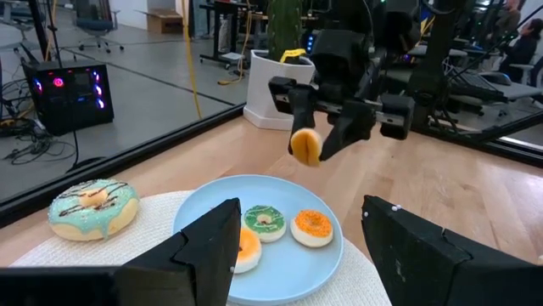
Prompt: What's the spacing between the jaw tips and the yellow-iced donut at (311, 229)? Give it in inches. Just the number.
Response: 8.3

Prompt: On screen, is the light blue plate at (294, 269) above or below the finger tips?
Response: below

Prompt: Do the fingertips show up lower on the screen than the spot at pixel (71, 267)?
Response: no

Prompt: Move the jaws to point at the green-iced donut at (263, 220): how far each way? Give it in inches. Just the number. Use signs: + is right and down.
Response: -0.9, +4.8

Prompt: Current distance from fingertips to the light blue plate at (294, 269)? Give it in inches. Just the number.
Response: 7.9

